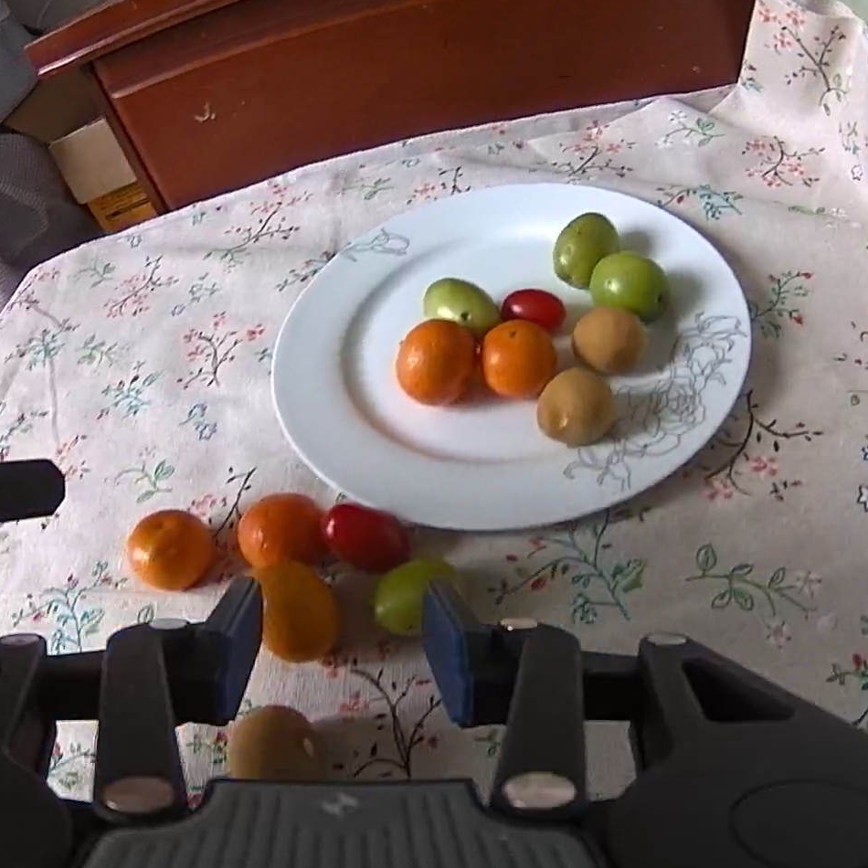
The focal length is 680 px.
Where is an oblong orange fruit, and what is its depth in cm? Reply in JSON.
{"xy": [300, 610], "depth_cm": 20.6}
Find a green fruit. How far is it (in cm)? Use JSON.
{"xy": [406, 596], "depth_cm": 20.4}
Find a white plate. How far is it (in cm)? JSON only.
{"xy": [347, 377], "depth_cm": 29.3}
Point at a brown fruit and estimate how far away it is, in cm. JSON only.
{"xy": [272, 744], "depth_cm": 18.2}
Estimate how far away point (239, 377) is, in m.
0.33
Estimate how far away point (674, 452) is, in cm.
21.0
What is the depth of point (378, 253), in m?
0.34
